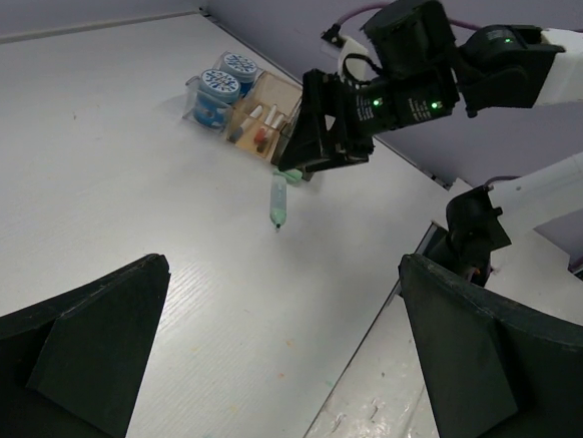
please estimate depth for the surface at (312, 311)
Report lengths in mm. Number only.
491
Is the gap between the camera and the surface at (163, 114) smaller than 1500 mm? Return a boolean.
true
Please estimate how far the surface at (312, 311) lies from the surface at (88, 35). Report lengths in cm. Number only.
63
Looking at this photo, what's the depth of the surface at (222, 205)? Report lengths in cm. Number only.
55
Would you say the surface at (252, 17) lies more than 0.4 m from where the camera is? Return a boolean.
true
